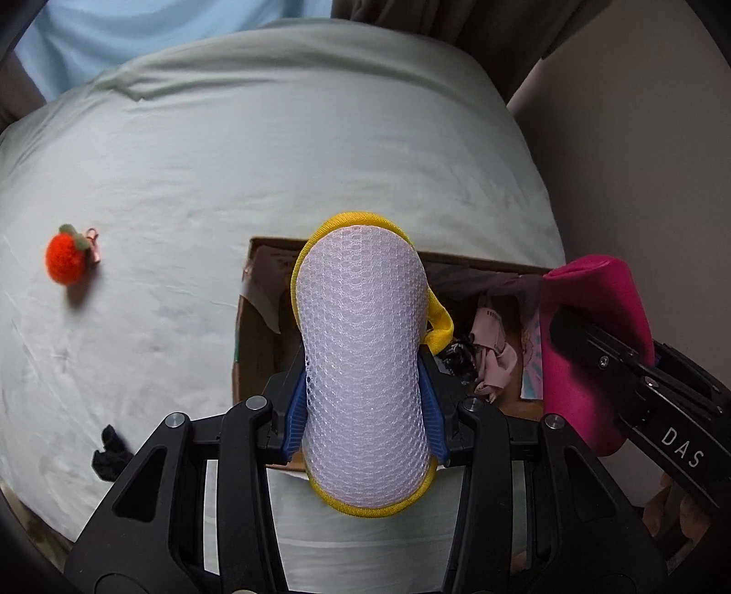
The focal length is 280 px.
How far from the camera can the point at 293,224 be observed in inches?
14.06

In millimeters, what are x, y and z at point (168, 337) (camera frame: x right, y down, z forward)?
(-250, 65, 292)

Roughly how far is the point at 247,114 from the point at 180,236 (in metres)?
0.23

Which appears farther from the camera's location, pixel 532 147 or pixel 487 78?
pixel 532 147

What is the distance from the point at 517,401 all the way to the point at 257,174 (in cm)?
46.2

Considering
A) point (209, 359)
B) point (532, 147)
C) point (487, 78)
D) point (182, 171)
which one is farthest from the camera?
point (532, 147)

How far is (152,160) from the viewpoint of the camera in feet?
1.13

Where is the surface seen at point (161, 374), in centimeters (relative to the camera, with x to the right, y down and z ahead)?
(-25.7, 11.2, 27.7)

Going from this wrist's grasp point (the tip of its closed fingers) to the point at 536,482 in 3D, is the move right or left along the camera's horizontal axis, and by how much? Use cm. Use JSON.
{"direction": "right", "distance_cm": 5.2}

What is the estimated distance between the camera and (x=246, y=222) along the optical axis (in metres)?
0.35

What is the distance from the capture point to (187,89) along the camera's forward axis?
359mm

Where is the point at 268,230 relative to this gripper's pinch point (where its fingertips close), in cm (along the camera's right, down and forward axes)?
(-12.6, -11.0, 22.4)

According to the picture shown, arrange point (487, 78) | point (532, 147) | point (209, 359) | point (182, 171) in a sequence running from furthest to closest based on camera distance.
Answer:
point (532, 147) > point (487, 78) > point (182, 171) > point (209, 359)

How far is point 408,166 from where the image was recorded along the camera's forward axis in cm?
38.6

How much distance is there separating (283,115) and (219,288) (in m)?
0.29

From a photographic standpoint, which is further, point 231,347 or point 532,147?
point 532,147

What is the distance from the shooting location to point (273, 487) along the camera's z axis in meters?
0.26

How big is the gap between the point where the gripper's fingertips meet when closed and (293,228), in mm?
267

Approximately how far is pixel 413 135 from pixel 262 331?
0.37 meters

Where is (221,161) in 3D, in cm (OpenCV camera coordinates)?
(-22.1, -19.7, 36.7)

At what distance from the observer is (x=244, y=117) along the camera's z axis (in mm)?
377

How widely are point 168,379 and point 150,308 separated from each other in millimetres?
98

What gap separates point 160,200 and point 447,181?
0.44 m

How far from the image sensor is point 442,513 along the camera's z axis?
0.28 metres

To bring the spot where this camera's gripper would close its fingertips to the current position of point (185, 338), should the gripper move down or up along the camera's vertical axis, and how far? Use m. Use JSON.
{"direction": "down", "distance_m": 0.030}

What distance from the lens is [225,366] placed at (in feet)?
0.99

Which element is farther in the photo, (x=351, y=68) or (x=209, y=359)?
(x=351, y=68)
